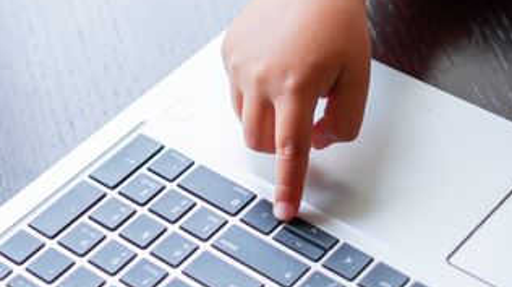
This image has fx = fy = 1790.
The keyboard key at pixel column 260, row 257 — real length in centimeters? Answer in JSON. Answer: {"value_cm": 3.7}
